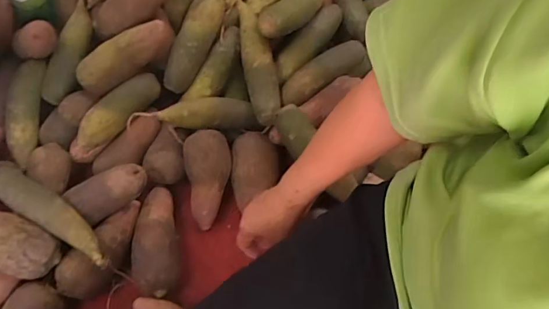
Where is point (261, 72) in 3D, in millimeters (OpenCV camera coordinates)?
(-25, -141, 732)

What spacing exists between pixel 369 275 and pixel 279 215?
12.5 centimetres

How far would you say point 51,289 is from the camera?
24.35 inches

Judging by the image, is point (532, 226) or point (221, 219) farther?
point (221, 219)

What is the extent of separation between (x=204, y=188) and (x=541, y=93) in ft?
1.857

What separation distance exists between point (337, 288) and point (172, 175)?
1.255 feet

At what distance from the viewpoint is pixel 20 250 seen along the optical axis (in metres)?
0.591

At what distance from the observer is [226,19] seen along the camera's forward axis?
78.5 centimetres

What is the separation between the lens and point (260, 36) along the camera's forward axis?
743mm

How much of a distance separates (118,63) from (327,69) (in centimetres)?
36.1

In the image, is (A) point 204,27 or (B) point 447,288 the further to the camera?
(A) point 204,27

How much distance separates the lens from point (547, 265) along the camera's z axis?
0.215 m

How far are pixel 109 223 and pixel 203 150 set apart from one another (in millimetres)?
194

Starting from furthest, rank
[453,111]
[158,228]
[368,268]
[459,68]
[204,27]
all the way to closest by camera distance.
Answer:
[204,27] > [158,228] > [368,268] > [453,111] > [459,68]

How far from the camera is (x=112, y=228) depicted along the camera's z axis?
26.22 inches

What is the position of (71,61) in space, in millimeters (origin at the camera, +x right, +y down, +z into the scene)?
(-374, -170, 756)

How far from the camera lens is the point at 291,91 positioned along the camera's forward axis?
0.757 meters

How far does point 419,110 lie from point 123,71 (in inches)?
21.51

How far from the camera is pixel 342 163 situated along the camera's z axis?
0.449 m

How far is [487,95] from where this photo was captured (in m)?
0.216

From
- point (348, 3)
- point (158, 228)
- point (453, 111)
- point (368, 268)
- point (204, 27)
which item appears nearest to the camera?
point (453, 111)

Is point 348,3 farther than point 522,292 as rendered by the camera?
Yes

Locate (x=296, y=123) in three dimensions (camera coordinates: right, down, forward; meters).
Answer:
(0.034, -0.049, 0.683)
